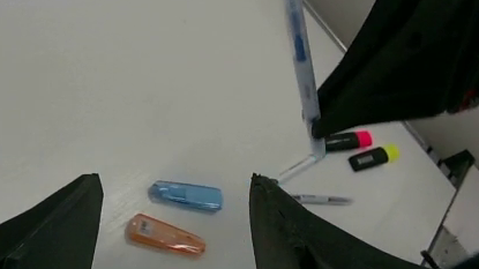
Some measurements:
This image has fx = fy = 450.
left or right the orange highlighter at (147,231) - Left
the blue highlighter at (203,197) left or right of hand - Right
fingertips to the blue highlighter at (203,197) along approach axis - 0.184 m
